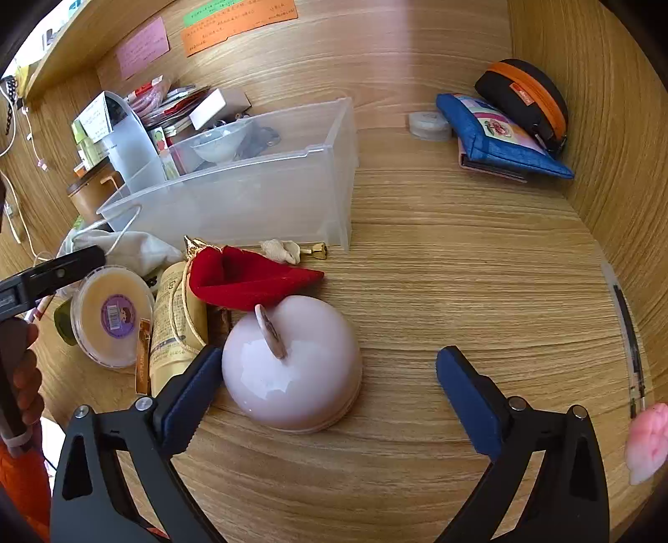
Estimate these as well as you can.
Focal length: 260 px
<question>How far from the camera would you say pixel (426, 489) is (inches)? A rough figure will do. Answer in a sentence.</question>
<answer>The camera sees pixel (426, 489) at a depth of 3 inches.</answer>
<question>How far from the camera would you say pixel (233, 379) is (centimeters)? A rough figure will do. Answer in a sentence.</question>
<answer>Seen from the camera, pixel (233, 379) lies at a depth of 9 centimeters.</answer>
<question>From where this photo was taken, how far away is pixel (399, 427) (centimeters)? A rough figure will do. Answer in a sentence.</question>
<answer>The z-distance from the camera to pixel (399, 427) is 10 centimeters.</answer>
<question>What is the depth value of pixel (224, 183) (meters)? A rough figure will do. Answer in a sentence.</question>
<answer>The depth of pixel (224, 183) is 0.15 meters.</answer>
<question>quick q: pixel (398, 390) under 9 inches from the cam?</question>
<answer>Yes</answer>
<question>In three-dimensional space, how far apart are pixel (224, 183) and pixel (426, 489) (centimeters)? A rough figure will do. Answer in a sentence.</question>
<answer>Measured point to point, pixel (224, 183) and pixel (426, 489) are 20 centimeters apart.</answer>
